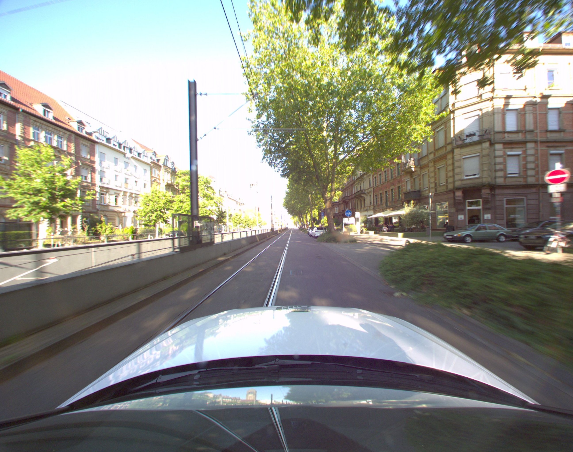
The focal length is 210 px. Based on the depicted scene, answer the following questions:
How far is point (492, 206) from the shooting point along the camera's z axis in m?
19.3

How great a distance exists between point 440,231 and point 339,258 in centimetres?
1581

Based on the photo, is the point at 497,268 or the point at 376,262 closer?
the point at 497,268

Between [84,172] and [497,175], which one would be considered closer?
[497,175]

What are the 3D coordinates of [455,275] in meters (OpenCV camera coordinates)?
(3.14, 0.96, 4.07)

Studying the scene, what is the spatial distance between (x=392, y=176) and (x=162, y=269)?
36.7 m

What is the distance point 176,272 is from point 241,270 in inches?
79.6

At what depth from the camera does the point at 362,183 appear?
48.3 meters

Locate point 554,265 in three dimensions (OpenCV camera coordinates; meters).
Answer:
(4.10, 0.63, 3.32)

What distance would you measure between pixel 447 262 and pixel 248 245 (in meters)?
12.7

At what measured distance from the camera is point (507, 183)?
62.4 ft

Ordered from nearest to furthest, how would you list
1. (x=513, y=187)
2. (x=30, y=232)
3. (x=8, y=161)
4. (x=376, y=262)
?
(x=376, y=262) → (x=30, y=232) → (x=513, y=187) → (x=8, y=161)

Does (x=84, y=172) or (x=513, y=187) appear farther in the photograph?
(x=84, y=172)

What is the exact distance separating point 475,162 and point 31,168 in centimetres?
3784

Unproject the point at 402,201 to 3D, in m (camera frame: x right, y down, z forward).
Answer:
(16.19, -3.39, 31.11)

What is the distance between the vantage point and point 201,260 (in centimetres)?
825

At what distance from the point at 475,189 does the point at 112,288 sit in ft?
86.8

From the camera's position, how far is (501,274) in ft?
11.8

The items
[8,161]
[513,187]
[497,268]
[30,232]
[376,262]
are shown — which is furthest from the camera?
[8,161]

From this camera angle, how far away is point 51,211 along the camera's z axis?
62.3 feet

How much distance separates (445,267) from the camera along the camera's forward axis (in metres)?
4.54

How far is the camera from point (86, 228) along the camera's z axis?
2993 centimetres

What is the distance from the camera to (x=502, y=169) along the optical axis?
62.2 ft
